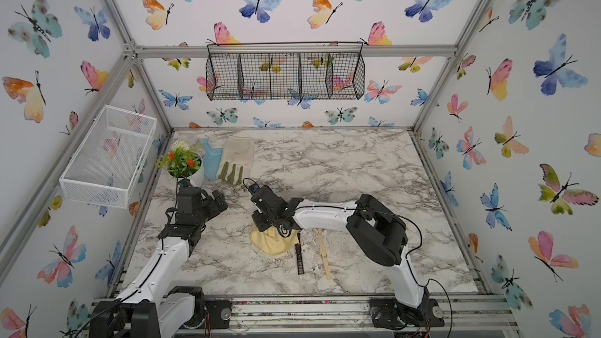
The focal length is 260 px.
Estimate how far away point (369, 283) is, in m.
0.81
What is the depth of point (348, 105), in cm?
117.8
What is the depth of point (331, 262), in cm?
85.2
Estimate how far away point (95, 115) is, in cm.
72.7
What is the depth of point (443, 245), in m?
0.89
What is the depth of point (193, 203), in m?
0.67
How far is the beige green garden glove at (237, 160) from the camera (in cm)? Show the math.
Physical size ≈ 11.9 cm
Edges: (223, 159), (251, 162)
Apparent size = √((251 - 223)² + (162 - 159)²) = 28 px
Depth = focal length × physical size / apparent size = 260 × 11.9 / 28 = 110.5 cm
